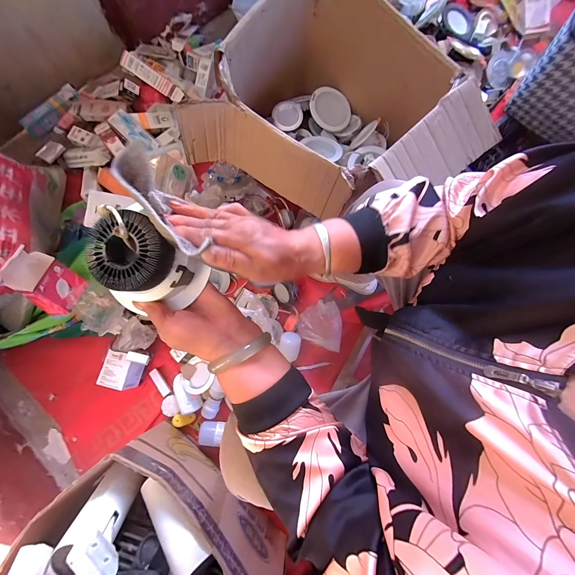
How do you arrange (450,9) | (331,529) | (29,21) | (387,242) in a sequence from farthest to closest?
1. (29,21)
2. (450,9)
3. (387,242)
4. (331,529)

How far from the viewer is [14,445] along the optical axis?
26.88 inches

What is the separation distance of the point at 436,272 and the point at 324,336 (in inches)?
17.88

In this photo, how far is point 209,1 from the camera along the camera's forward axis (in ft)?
3.550

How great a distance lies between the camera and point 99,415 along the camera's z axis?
73.9cm

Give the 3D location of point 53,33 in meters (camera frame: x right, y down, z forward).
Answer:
(-0.822, -0.895, 0.925)

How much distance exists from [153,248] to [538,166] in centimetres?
35.6

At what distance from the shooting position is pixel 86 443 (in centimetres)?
72.4

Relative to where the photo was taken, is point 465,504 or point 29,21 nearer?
point 465,504

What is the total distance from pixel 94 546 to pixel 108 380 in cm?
37.9

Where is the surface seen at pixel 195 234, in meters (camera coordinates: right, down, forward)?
(-0.089, -0.051, 0.253)

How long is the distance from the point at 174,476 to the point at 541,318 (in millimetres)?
612

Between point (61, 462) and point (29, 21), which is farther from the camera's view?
point (29, 21)

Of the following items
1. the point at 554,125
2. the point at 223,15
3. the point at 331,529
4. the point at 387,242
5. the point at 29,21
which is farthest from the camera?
the point at 223,15

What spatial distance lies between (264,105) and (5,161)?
0.791 metres

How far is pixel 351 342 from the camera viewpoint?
0.802 m

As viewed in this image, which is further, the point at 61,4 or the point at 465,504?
the point at 61,4

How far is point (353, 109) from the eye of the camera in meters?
0.894

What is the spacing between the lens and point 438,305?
25.4 cm

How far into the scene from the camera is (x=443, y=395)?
0.199 metres

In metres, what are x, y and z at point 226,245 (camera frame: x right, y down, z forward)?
(-0.058, -0.040, 0.251)

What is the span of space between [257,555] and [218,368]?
0.546 m

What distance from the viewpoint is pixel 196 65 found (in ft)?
3.092
